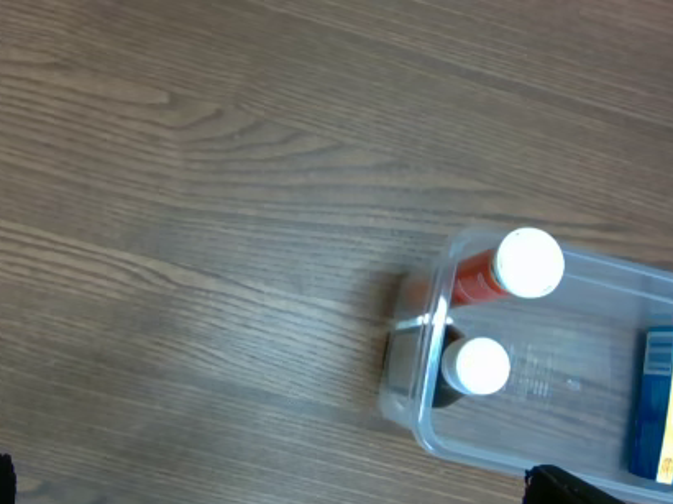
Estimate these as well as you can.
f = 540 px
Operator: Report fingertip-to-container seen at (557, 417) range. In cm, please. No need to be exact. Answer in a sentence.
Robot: Measured at the fingertips, my distance to the container seen at (557, 417) is 38 centimetres.
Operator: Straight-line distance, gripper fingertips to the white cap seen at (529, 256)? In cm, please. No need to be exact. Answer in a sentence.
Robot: Distance from the claw tips to the white cap seen at (529, 256) is estimated at 21 centimetres.
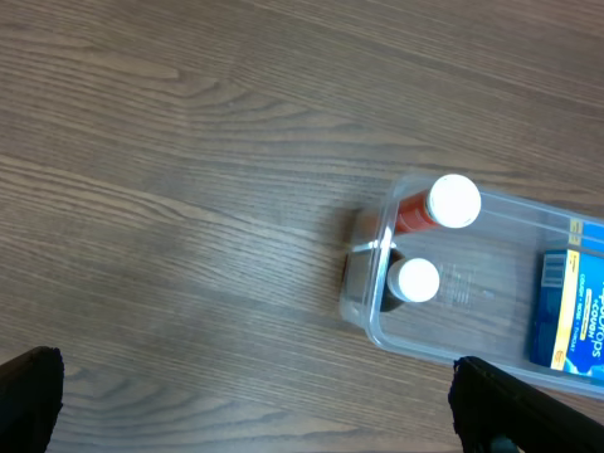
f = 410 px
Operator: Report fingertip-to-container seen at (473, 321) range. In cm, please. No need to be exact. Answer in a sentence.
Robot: Measured at the fingertips, my distance to the container seen at (473, 321) is 38 centimetres.
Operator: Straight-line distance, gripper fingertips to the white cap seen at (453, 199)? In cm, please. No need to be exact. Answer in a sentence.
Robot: Distance from the claw tips to the white cap seen at (453, 199) is estimated at 21 centimetres.
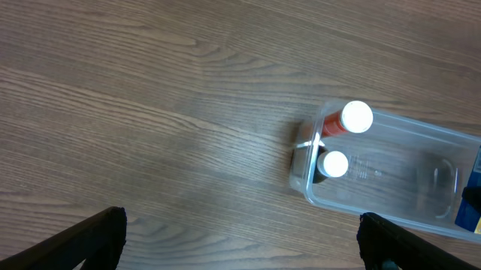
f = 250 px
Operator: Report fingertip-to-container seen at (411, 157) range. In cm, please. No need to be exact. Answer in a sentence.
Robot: Measured at the fingertips, my distance to the container seen at (411, 157) is 43 centimetres.
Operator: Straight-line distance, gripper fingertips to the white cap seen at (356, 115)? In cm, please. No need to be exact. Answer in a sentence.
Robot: Distance from the claw tips to the white cap seen at (356, 115) is estimated at 21 centimetres.
